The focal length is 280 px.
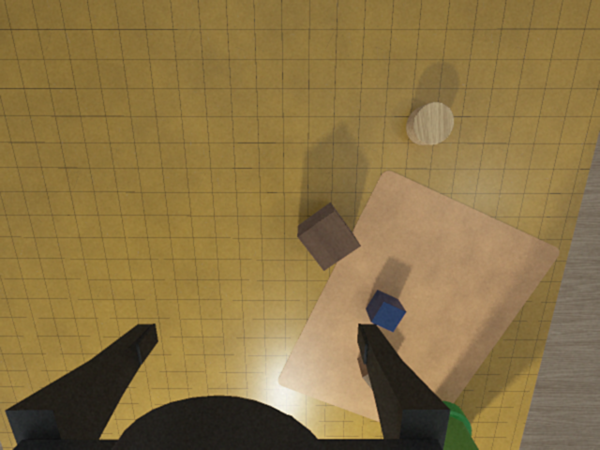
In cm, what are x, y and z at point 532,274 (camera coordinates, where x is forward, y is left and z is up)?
(37.2, -30.6, -6.5)

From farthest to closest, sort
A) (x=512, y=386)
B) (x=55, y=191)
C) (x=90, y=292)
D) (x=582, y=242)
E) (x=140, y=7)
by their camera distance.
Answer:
(x=582, y=242) > (x=512, y=386) > (x=90, y=292) > (x=55, y=191) > (x=140, y=7)

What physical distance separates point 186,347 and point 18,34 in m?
0.420

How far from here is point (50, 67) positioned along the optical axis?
1.036 feet

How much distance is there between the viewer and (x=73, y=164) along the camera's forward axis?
0.342m

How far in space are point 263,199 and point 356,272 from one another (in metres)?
0.154

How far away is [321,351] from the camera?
1.325 ft

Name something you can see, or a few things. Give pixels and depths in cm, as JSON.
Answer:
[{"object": "cube", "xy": [327, 236], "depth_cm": 30.9}, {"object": "block", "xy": [385, 310], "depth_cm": 35.1}, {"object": "cylinder", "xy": [429, 124], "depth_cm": 30.6}]

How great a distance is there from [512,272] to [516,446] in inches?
11.91

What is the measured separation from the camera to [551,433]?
1209 mm

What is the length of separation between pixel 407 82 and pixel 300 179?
161 millimetres

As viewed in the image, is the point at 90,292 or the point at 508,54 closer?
the point at 508,54

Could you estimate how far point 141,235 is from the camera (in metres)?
0.364

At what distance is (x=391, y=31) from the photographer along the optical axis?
0.998 ft

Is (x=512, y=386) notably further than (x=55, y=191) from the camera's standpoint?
Yes

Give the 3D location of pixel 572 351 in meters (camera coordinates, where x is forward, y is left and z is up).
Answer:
(1.107, -1.064, -0.493)

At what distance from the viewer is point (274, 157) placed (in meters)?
0.338

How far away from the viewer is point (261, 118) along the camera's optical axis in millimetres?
327
